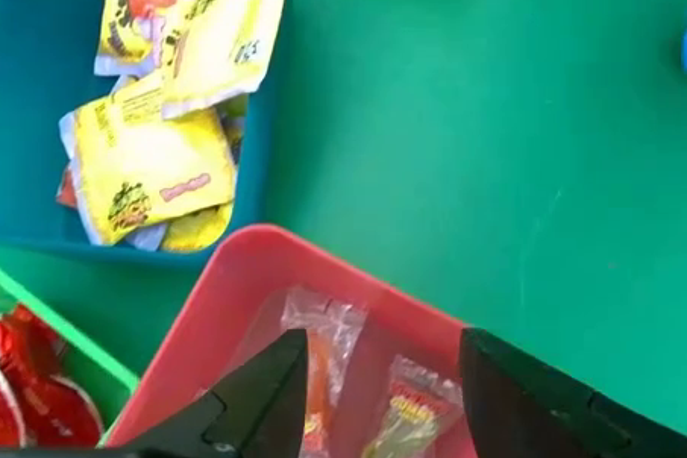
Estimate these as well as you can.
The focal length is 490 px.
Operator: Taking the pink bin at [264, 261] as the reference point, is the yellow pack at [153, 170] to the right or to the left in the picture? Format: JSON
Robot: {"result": "left"}
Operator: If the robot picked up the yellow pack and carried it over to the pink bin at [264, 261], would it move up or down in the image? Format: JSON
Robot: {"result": "down"}
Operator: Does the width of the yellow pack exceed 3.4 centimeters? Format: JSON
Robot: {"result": true}
